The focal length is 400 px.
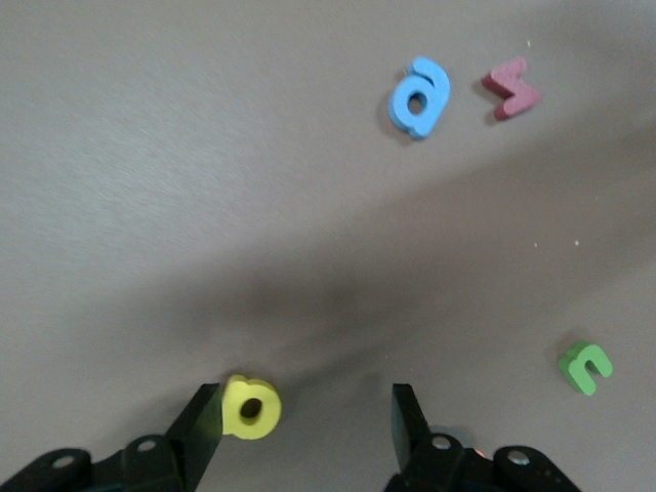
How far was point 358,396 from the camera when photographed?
0.622 feet

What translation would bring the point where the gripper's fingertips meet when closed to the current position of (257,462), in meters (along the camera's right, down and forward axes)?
(-0.023, 0.034, 0.015)

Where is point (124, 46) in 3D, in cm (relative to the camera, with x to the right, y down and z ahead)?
(-8.5, -8.3, 16.1)

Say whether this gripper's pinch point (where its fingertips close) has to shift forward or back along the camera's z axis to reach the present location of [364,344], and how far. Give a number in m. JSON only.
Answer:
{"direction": "forward", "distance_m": 0.025}

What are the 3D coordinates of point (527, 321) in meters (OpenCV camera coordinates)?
(0.105, 0.038, 0.211)

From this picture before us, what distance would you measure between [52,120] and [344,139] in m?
0.120

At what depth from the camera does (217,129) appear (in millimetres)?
171

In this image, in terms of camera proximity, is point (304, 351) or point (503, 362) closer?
point (304, 351)

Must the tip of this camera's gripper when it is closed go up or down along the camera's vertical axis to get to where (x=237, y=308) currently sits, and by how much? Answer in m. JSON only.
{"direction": "up", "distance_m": 0.037}

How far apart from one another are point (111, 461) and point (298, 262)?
100mm

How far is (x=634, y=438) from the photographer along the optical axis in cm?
23.1

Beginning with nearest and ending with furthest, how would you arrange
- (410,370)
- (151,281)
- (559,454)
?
(151,281)
(410,370)
(559,454)

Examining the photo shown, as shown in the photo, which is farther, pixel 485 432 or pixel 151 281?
pixel 485 432

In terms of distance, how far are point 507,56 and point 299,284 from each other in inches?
6.21

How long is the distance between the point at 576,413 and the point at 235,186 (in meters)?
0.221

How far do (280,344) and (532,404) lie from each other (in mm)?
142

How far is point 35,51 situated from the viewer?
0.505ft

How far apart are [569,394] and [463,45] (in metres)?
0.195

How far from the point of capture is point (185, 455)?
0.119 meters

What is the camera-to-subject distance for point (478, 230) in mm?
202

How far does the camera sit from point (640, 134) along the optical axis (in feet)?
0.738

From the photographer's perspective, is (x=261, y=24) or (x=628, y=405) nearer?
(x=261, y=24)

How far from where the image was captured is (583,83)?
215 mm

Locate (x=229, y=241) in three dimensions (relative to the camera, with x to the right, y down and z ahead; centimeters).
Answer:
(-4.5, -0.4, 17.3)

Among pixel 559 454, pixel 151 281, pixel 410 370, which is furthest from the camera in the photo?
pixel 559 454

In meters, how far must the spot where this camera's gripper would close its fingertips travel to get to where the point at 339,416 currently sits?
0.032

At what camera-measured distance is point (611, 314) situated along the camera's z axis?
22.4 centimetres
